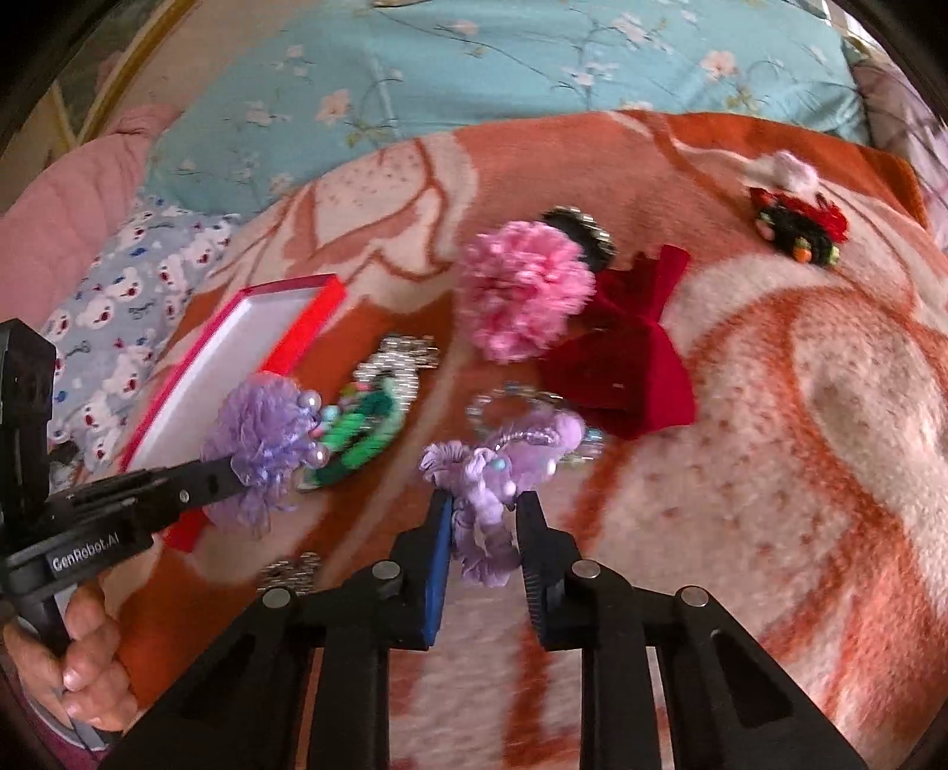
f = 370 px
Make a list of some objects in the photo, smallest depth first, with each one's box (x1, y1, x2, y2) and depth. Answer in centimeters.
1. silver hair accessory: [466, 382, 605, 465]; 15.6 cm
2. red velvet bow: [539, 245, 696, 439]; 15.6 cm
3. silver hair accessory: [257, 552, 321, 595]; 17.9 cm
4. pink pom-pom hair tie: [457, 207, 614, 363]; 18.7 cm
5. green hair tie: [297, 378, 405, 492]; 22.4 cm
6. beaded bracelet: [296, 334, 438, 492]; 22.4 cm
7. silver hair accessory: [353, 333, 439, 413]; 25.6 cm
8. red and white box: [120, 275, 345, 551]; 35.0 cm

